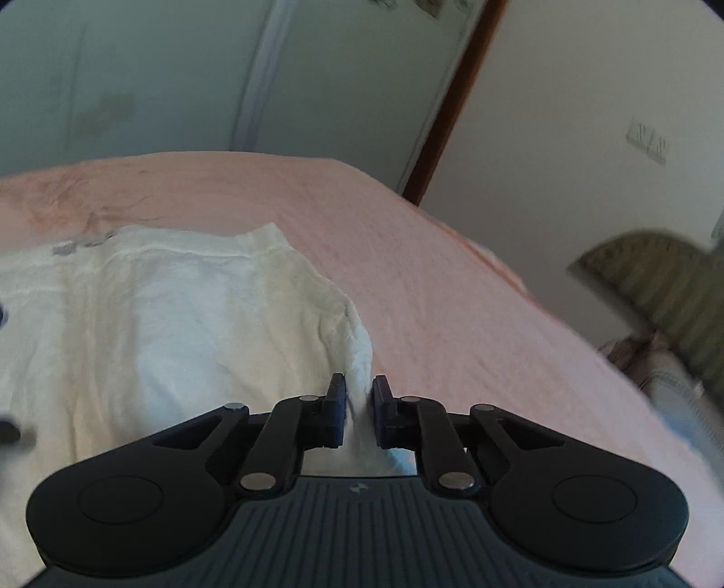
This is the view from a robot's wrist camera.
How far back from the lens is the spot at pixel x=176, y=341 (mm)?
151

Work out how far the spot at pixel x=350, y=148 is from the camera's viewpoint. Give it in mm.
1106

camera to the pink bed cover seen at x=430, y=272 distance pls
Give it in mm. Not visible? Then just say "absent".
370

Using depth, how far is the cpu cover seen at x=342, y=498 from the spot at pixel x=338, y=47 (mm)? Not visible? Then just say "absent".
absent

